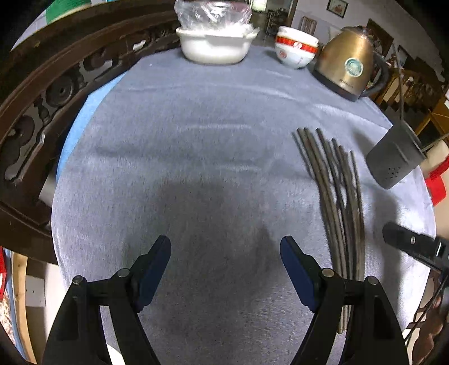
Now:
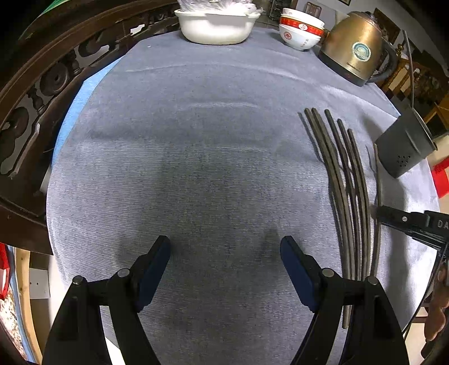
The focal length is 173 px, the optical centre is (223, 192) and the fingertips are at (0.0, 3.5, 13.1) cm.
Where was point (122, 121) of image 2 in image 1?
[125, 139]
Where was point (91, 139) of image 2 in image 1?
[96, 155]
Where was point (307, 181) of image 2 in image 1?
[299, 197]
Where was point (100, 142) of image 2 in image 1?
[105, 158]
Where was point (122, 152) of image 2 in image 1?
[126, 168]
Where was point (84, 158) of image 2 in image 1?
[90, 172]
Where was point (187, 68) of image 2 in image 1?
[186, 89]
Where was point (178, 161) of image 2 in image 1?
[180, 179]
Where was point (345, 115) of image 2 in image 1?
[336, 132]
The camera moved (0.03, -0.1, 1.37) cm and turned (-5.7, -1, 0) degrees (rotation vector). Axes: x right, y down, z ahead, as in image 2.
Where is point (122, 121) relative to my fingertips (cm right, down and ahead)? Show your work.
Same point in image 1: (125, 139)
Lens distortion: too large to triangulate
Estimated depth ≈ 16.1 cm
Right of the camera ≈ -11.7 cm
Down from the camera ≈ -8.2 cm
From the fingertips = (right, down, depth) − fingertips = (-11.7, -8.2, 16.1) − (0.0, 3.5, 13.1) = (-11.7, -11.7, 3.0) cm
Between the fingers? no
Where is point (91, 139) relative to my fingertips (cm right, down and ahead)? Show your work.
Same point in image 1: (96, 155)
Lens distortion: too large to triangulate
Estimated depth ≈ 14.9 cm
Right of the camera ≈ -15.4 cm
Down from the camera ≈ -6.2 cm
From the fingertips = (right, down, depth) − fingertips = (-15.4, -6.2, 14.9) − (0.0, 3.5, 13.1) = (-15.4, -9.7, 1.8) cm
Between the fingers? no
